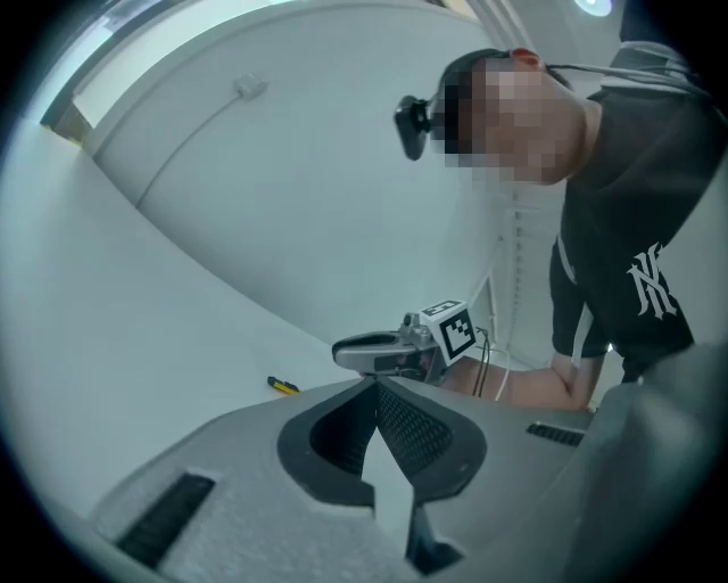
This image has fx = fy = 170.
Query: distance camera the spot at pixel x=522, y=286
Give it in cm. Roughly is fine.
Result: 203 centimeters
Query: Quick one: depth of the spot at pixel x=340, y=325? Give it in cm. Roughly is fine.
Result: 78 centimeters
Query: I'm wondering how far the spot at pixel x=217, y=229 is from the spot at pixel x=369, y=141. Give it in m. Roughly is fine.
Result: 0.65 meters
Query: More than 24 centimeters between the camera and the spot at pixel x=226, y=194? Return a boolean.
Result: true
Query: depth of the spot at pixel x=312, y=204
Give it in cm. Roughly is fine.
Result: 56 centimeters
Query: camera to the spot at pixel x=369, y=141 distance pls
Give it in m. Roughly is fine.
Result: 0.57 meters
